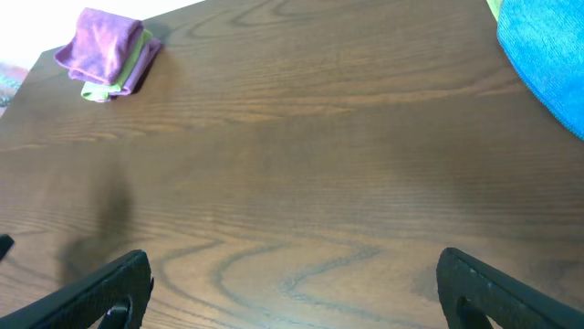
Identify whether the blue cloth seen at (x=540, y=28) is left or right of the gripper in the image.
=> Should be right.
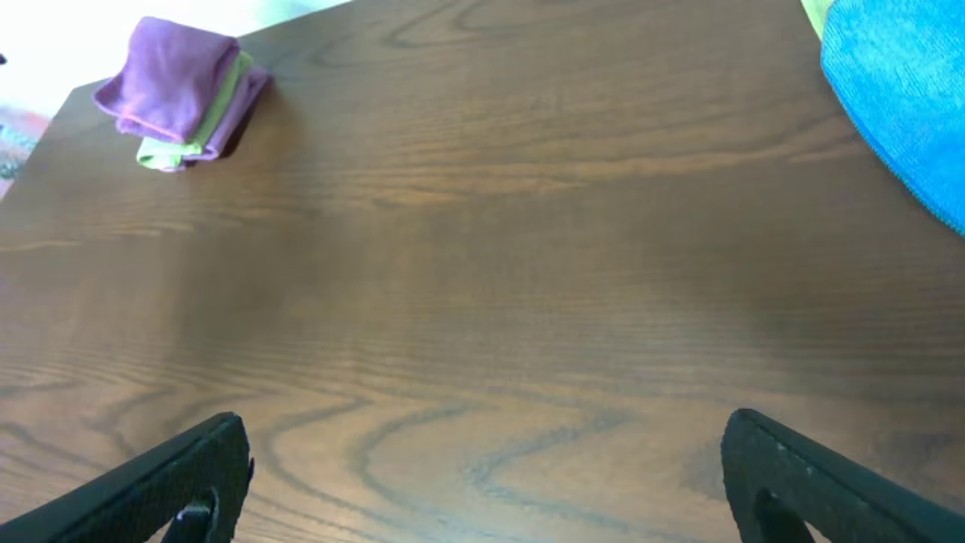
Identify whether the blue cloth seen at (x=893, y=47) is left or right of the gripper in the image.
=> Should be right.
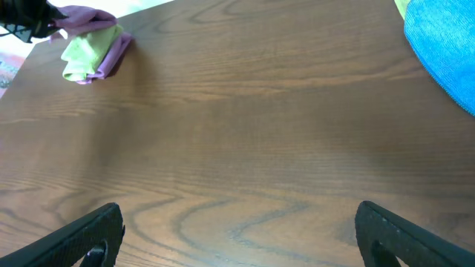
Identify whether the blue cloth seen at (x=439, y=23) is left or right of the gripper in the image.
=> Should be right.
